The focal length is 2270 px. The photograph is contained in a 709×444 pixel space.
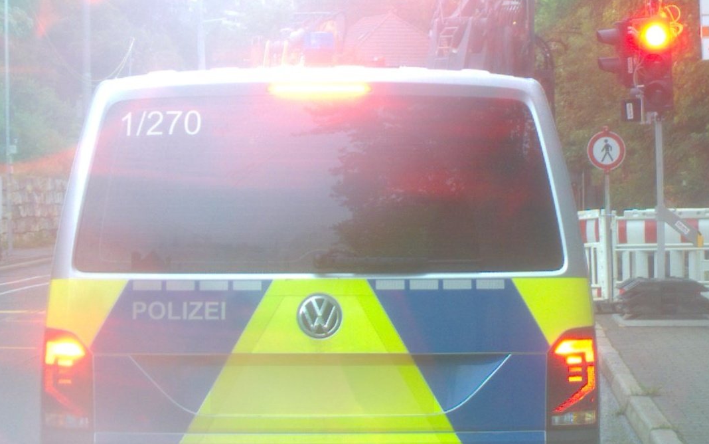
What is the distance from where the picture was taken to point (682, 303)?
72.9 ft

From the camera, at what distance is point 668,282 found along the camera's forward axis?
22231 millimetres

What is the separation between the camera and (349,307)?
6.97 m

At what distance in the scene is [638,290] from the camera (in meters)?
22.7

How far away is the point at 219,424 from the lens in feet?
23.0

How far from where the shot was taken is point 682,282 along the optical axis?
22.3m

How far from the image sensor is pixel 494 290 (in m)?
7.01

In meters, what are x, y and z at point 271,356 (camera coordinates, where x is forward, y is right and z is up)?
(6.99, -0.26, -0.41)

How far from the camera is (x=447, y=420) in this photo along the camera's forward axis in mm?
6999

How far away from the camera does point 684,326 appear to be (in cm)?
2213
